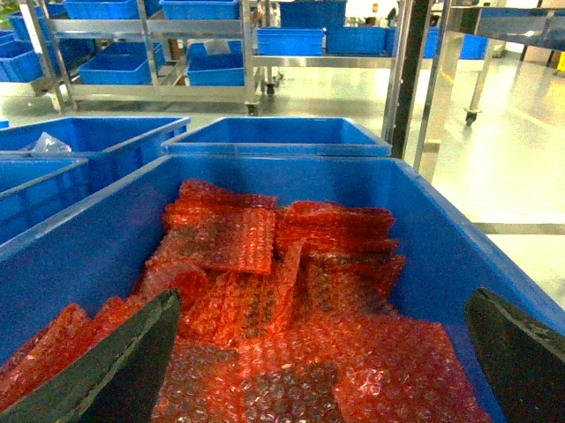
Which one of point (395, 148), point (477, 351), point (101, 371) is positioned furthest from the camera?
point (395, 148)

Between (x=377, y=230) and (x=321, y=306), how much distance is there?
148mm

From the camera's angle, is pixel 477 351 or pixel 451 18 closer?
pixel 477 351

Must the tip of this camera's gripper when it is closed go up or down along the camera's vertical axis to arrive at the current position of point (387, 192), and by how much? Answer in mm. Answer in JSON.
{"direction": "up", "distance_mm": 61}

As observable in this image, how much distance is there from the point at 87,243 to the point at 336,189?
1.098 feet

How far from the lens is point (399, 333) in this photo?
0.26m

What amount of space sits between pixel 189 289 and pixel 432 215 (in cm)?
23.9

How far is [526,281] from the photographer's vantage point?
0.22 metres

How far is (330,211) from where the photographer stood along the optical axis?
1.430ft

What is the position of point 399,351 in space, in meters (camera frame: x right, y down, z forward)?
(0.076, 0.090, 0.240)

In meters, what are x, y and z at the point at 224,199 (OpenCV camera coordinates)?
(-0.086, -0.026, 0.485)

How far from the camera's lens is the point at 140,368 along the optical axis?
3.05 inches

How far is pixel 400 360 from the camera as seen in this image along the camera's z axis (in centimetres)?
23.3

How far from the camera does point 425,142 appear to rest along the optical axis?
758mm

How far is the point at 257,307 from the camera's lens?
32.3 cm

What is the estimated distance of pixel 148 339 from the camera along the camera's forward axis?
0.262 ft

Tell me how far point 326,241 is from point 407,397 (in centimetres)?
22.5

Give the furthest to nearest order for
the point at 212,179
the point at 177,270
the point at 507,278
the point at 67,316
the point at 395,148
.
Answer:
the point at 395,148 → the point at 212,179 → the point at 177,270 → the point at 67,316 → the point at 507,278

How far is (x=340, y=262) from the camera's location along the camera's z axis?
1.368 feet

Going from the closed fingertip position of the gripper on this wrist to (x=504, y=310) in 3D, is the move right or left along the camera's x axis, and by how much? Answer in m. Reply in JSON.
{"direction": "right", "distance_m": 0.046}

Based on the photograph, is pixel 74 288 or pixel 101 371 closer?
pixel 101 371

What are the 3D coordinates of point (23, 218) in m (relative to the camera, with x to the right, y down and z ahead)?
(-0.288, -0.001, 0.386)

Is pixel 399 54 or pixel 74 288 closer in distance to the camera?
pixel 74 288

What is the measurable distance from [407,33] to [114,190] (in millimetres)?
610

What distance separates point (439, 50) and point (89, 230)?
2.254ft

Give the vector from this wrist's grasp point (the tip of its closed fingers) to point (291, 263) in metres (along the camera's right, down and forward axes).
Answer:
(-0.005, 0.024, 0.267)

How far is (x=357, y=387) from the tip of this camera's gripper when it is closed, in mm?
144
